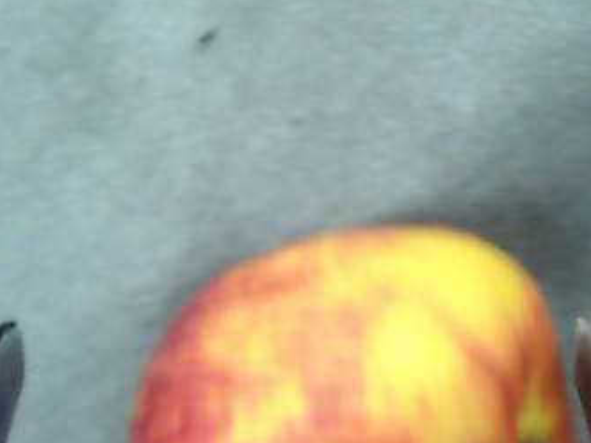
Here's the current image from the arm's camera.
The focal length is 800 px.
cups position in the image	not in the image
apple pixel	(369, 426)
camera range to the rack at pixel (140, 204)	not visible
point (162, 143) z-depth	6.7 in
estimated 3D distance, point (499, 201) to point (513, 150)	0.4 in
